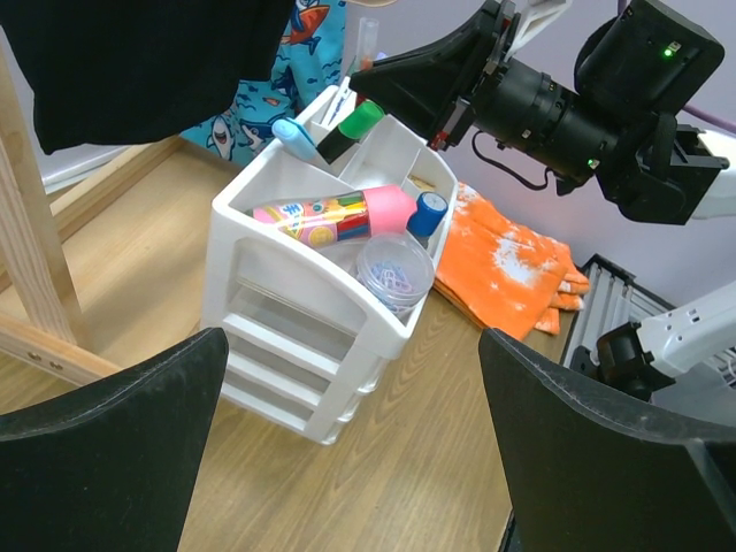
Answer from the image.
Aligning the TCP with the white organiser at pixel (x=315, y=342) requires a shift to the left.
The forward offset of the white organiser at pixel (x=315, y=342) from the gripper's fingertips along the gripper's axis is 130 mm.
